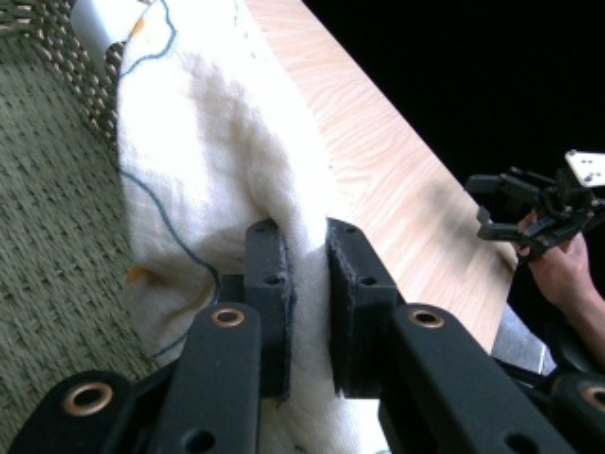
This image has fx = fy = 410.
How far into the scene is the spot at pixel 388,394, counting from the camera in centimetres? About 7.7 centimeters
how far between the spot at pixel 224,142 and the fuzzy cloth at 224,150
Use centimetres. About 0.2 centimeters
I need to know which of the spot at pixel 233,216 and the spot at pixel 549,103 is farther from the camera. The spot at pixel 549,103
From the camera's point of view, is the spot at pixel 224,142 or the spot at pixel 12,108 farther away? The spot at pixel 12,108
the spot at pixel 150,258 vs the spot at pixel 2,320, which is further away The spot at pixel 2,320
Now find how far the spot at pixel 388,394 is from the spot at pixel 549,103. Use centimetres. About 113.4 centimeters
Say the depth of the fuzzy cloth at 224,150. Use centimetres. About 11.2 centimeters
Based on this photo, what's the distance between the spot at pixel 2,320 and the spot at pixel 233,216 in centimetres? About 17.2 centimeters
